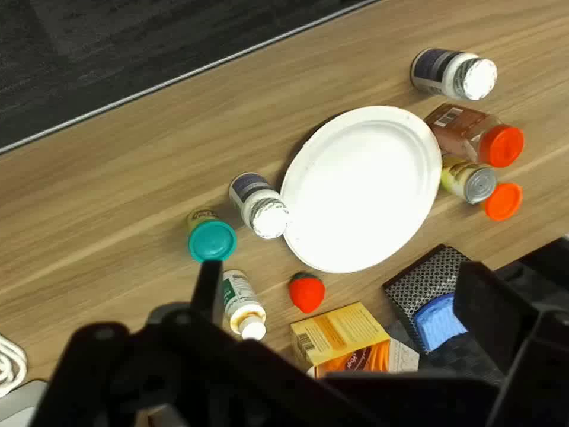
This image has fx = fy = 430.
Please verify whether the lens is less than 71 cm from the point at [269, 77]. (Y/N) Y
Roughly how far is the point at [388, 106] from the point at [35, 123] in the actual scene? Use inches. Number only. 45
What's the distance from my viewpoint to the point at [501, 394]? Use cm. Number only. 8
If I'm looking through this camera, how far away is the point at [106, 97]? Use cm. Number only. 129
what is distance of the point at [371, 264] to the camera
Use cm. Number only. 59
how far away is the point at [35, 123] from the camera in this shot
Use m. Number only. 1.24
